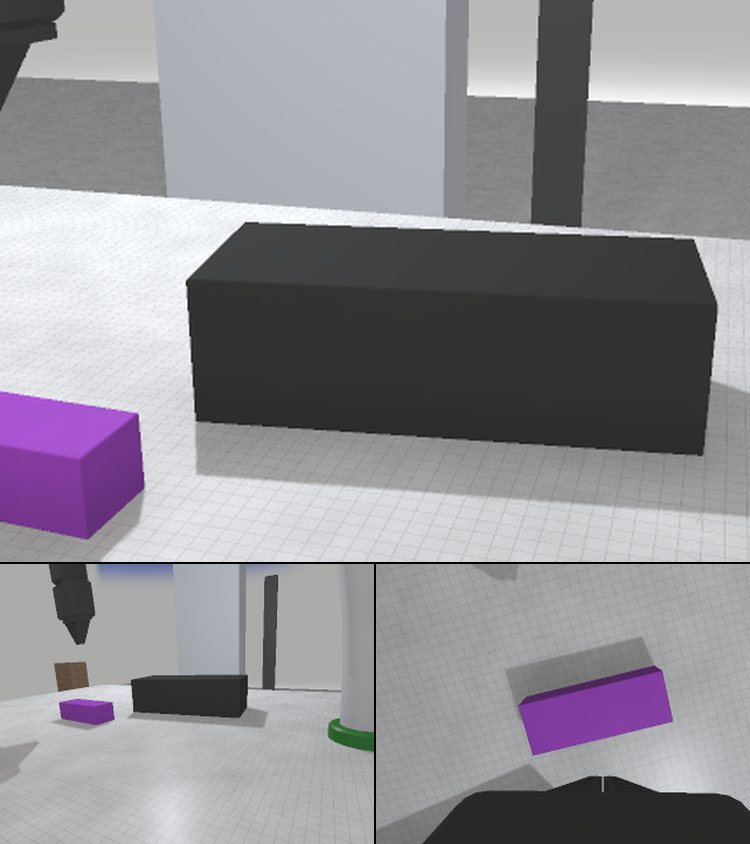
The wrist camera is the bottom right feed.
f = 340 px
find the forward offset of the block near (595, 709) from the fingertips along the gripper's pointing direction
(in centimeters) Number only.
11.6
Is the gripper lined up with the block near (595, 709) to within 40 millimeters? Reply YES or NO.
YES
